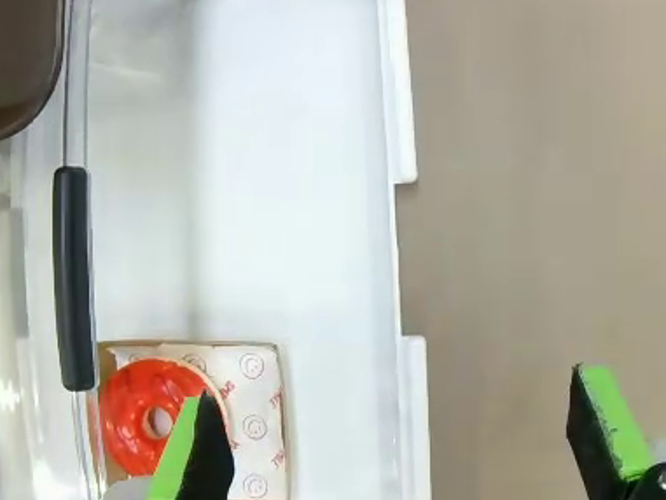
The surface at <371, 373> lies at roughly 417 mm from the camera.
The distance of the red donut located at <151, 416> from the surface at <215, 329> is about 76 mm.
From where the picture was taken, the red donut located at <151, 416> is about 409 mm away.
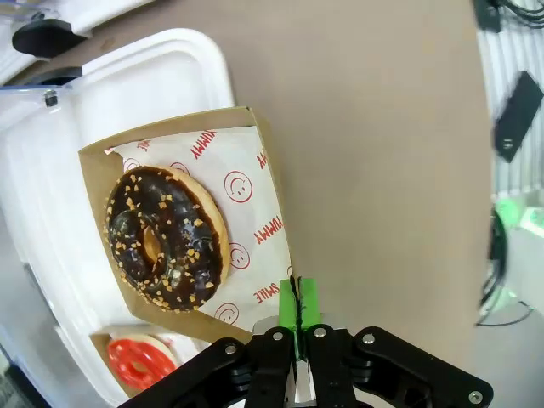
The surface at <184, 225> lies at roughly 154 mm from the camera.
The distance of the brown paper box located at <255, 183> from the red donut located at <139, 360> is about 282 mm.
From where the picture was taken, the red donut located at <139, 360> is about 304 mm away.
